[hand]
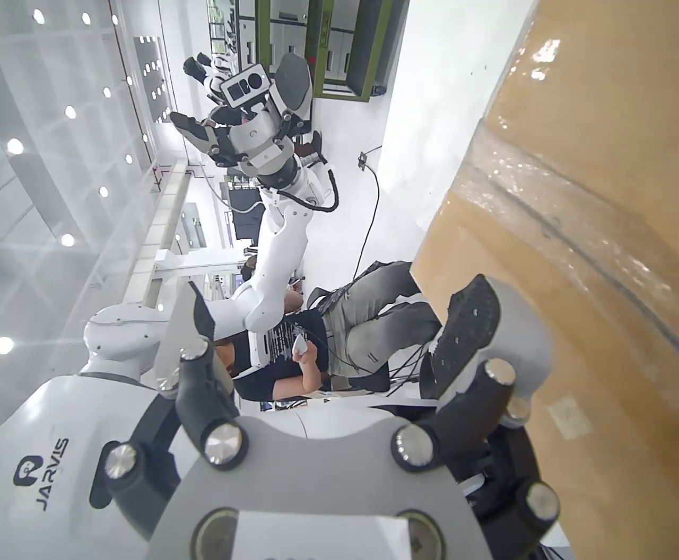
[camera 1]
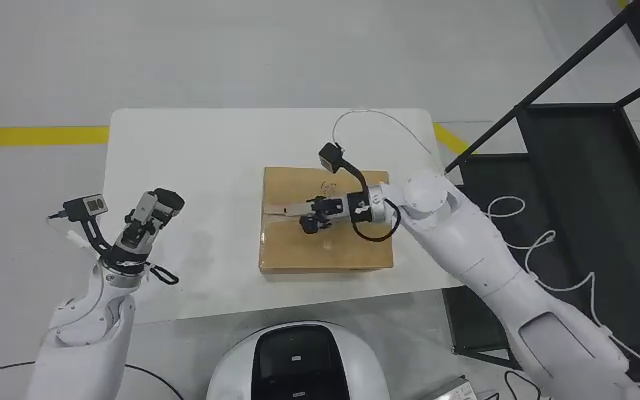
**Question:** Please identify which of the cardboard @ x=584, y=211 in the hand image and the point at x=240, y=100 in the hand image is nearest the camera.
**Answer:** The cardboard @ x=584, y=211 in the hand image, it seems.

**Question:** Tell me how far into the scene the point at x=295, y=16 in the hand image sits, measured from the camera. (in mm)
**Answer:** It's 1218 mm away.

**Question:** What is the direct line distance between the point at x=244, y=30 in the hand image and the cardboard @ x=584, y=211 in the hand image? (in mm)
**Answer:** I'd say 1866 mm.

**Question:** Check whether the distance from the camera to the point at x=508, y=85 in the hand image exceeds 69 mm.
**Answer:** Yep.

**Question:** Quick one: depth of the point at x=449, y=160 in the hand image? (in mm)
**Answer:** It's 380 mm away.

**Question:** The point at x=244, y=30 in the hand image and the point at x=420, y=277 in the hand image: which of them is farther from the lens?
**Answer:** The point at x=244, y=30 in the hand image.

